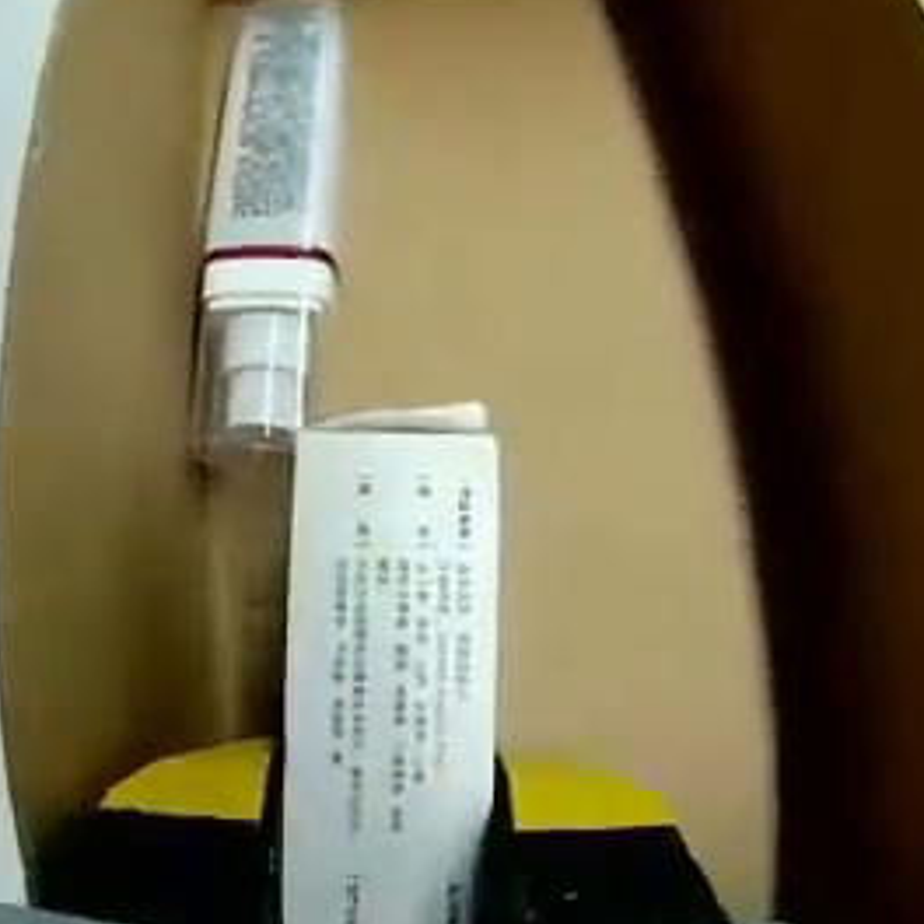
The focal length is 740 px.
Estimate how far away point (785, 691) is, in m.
0.14
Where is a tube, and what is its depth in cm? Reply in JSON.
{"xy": [271, 211], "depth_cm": 15.0}
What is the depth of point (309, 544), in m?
0.09
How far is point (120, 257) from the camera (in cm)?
12.5
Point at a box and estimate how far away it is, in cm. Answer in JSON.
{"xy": [754, 183], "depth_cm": 16.7}
